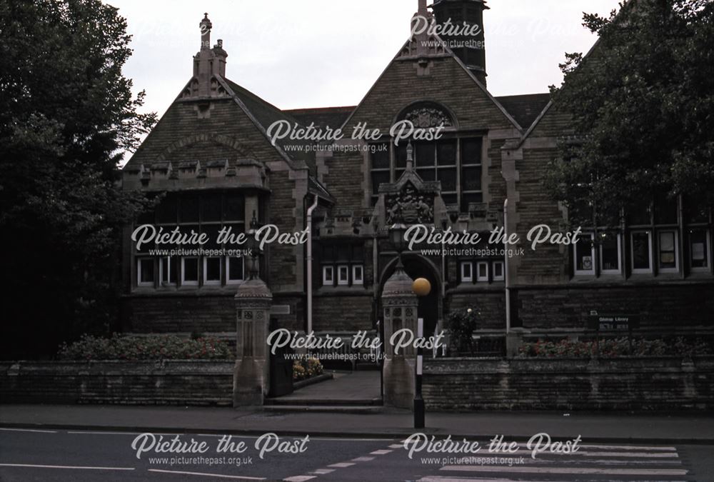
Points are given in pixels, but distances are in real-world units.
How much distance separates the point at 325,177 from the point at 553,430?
774 inches

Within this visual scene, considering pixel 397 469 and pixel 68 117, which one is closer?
pixel 397 469

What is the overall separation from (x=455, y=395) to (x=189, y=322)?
13.6 metres

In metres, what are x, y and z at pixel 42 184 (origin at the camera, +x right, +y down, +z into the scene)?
(-8.90, -1.60, 27.19)

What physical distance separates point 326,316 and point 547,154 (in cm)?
920

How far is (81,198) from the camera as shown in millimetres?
27781

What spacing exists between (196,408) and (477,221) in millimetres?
12457

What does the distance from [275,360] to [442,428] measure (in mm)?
6190

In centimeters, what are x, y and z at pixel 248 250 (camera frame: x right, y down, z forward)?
(-268, 23, 2380)

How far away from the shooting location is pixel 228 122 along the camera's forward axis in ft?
112

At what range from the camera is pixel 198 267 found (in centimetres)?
3303

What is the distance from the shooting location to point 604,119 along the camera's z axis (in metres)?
21.8

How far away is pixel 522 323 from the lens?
1165 inches

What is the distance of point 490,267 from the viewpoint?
31.6 metres

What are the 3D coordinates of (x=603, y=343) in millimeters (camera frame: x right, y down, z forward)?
(6103, 2544, 23766)

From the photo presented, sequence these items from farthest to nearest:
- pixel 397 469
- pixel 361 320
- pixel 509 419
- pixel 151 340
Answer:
pixel 361 320 → pixel 151 340 → pixel 509 419 → pixel 397 469

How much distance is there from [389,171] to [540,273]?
8.24m

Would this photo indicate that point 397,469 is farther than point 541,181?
No

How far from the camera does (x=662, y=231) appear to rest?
1136 inches

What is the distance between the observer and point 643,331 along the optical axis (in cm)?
2827

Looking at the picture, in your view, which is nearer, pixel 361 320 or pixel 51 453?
pixel 51 453

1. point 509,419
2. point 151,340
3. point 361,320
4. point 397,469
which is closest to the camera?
point 397,469

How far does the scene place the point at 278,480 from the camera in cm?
1230
